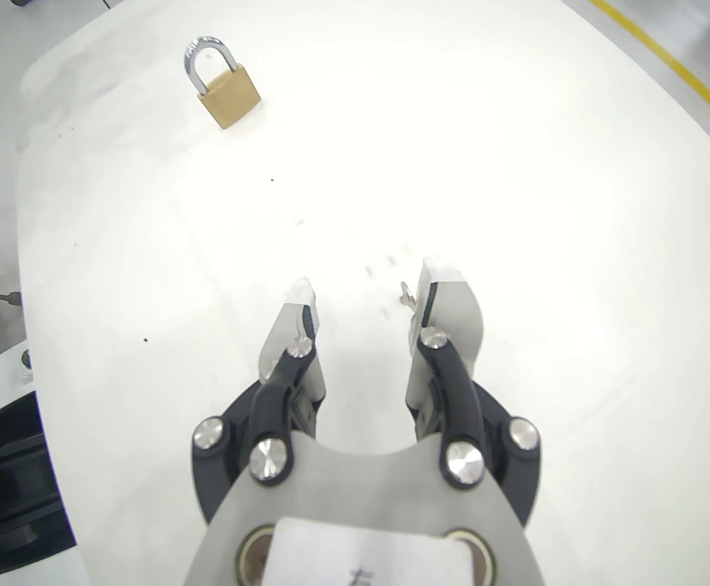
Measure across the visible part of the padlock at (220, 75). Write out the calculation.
True span ≈ 3.9 cm
Opposite edges: (198, 93), (238, 63)
Span in the image = √((238 − 198)² + (93 − 63)²) = 50 px
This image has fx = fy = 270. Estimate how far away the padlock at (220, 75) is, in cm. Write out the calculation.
Distance from the camera = focal length × true span ÷ span in the image = 270 × 3.9 ÷ 50 = 21.1 cm
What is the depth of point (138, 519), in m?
0.157
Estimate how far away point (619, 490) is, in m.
0.135
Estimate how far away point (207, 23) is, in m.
0.272
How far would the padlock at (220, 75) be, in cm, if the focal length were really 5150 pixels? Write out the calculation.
Distance from the camera = focal length × true span ÷ span in the image = 5150 × 3.9 ÷ 50 = 401.7 cm
